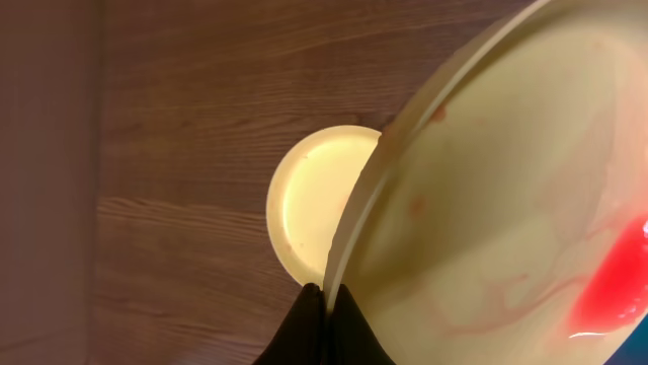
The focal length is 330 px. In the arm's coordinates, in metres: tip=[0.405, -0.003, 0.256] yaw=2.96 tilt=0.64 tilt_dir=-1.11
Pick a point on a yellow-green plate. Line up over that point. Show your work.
Yellow-green plate: at (486, 203)
Spot straight below the gripper: (429, 229)
Offset right in the image ≈ 0.045 m
Offset up in the image ≈ 0.029 m
Image right, in the arm's axes = (cos(yaw), sin(yaw)) = (cos(2.96), sin(2.96)) = (-0.984, 0.181)
Image up, in the arm's axes = (-sin(yaw), cos(yaw)) = (-0.181, -0.984)
Move = offset right × image right + offset up × image up = 0.045 × (-0.984, 0.181) + 0.029 × (-0.181, -0.984) = (-0.050, -0.020) m
Goal = tip + move = (0.405, -0.003) + (-0.050, -0.020) = (0.355, -0.023) m
Distance to move = √((-0.050)² + (-0.020)²) = 0.054 m
Lined up before moving (within 0.02 m)? 0.054 ≥ 0.02, so no
